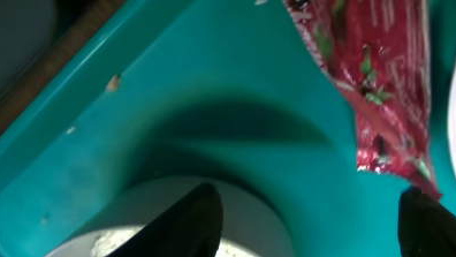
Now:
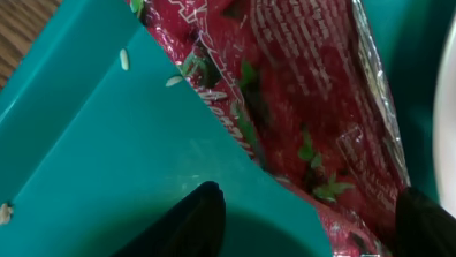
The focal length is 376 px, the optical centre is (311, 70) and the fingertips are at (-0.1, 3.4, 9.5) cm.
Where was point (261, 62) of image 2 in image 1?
out of view
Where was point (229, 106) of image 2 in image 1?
[312, 25]
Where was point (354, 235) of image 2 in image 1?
[379, 138]
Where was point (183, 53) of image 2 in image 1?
out of view
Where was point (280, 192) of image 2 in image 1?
[326, 98]
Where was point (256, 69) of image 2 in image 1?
[346, 0]
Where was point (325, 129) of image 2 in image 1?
[381, 53]
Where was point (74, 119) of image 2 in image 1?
[178, 20]
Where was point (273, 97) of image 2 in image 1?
[352, 23]
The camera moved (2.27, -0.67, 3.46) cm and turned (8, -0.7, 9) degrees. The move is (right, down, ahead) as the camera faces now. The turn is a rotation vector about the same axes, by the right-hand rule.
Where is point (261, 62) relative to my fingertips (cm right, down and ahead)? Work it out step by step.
In image 1: out of view, so can't triangulate
Depth by eye ≈ 8.5 cm
Right of the camera = (x - centre x) * depth / focal length = (261 - 311) * 8.5 / 376 = -1.1 cm
Down from the camera = (y - centre y) * depth / focal length = (62 - 70) * 8.5 / 376 = -0.2 cm
Offset = (right, down, depth) - fingertips = (-1.1, -0.2, 8.5) - (-0.1, 3.4, 9.5) = (-1.0, -3.6, -1.0) cm
Is that point where the fingertips would close? no
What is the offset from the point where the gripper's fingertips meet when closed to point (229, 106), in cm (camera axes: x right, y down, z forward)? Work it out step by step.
In image 1: (312, 25)
Lens distortion: small
With the camera's turn undone = (312, 25) rotated by (-8, 0.7, -9) degrees = (314, 78)
Shift in x = 314 - 229 = 85 px
Pixels from centre = 314 - 311 = 3 px
Depth = (focal length * move right - pixels from centre * move ahead) / shift = (376 * 2.27 - 3 * 3.46) / 85 = (853.52 - 10.38) / 85 = 843.14 / 85 = 9.9 cm
Right of the camera = (x - centre x) * depth / focal length = (229 - 311) * 9.9 / 376 = -2.2 cm
Down from the camera = (y - centre y) * depth / focal length = (106 - 70) * 9.9 / 376 = 0.9 cm
Offset = (right, down, depth) - fingertips = (-2.2, 0.9, 9.9) - (-0.1, 3.4, 9.5) = (-2.1, -2.5, 0.4) cm
Is that point where the fingertips would close? no
